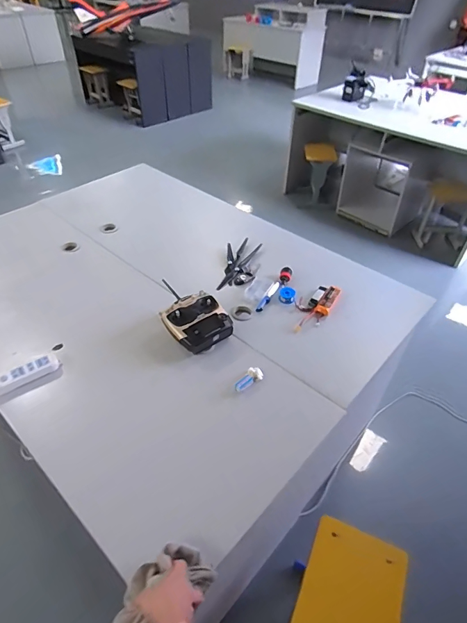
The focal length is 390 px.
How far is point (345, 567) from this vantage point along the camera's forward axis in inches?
39.70

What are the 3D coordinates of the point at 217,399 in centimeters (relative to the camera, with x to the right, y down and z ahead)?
(-4.1, 22.7, 100.2)

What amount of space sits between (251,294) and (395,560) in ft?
2.77

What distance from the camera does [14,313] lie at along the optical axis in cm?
147.5

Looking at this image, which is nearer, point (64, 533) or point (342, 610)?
point (342, 610)

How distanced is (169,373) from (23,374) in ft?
1.23

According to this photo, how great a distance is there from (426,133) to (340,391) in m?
2.10

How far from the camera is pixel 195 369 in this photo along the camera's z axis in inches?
42.49

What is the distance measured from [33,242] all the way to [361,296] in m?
1.23

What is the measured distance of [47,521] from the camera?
194.7cm

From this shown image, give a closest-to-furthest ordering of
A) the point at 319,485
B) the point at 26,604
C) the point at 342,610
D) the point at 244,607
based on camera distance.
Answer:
1. the point at 342,610
2. the point at 244,607
3. the point at 319,485
4. the point at 26,604

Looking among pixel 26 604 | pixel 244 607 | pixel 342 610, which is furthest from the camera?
pixel 26 604

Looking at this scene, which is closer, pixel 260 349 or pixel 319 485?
pixel 260 349

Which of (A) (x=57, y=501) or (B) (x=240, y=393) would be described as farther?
(A) (x=57, y=501)

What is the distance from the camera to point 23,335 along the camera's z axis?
4.830 ft

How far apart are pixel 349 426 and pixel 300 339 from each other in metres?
0.83

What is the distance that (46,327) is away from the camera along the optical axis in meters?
1.49

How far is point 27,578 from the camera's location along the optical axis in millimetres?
1807

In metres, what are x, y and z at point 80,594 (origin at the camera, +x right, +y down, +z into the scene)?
(-0.601, 1.112, 1.502)

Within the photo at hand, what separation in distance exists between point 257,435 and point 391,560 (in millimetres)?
510

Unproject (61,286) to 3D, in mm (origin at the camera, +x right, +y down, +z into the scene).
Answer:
(-671, -97, 1508)

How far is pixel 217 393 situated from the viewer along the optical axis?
39.91 inches

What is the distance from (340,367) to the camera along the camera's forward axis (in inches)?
43.35
